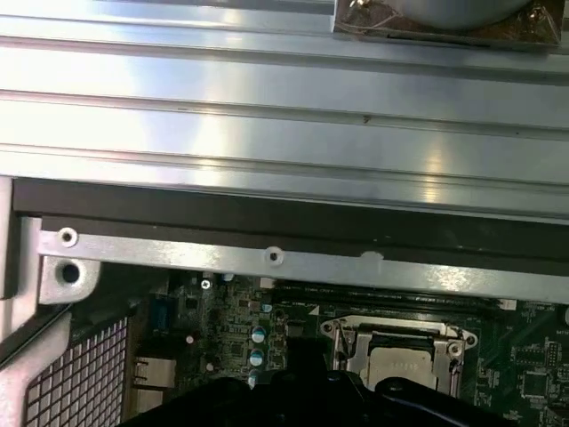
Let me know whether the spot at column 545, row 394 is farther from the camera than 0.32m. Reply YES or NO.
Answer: NO
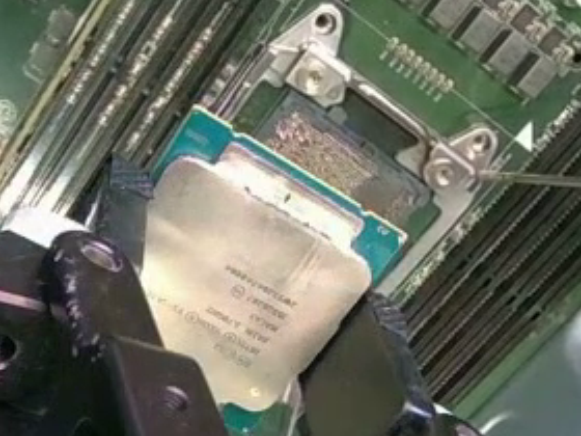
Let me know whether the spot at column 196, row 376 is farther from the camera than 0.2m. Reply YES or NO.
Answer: NO
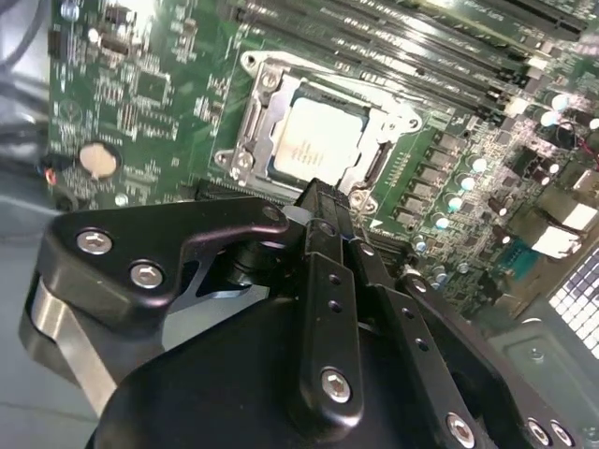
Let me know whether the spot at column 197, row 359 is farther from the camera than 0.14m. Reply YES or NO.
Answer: NO
